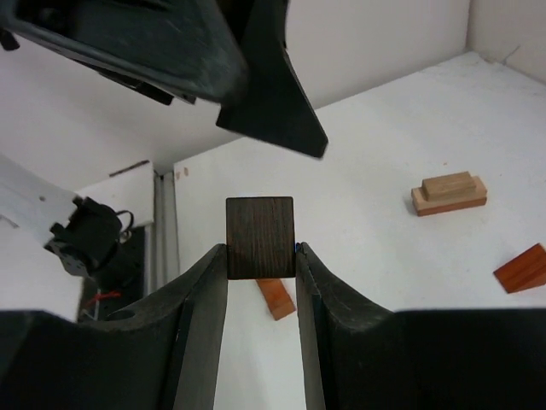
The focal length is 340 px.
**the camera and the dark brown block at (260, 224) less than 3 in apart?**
No.

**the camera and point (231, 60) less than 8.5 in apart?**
Yes.

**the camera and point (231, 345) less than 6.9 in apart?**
No.

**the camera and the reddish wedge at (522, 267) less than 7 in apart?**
No.

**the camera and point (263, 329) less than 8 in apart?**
No.

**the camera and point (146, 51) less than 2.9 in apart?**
No.

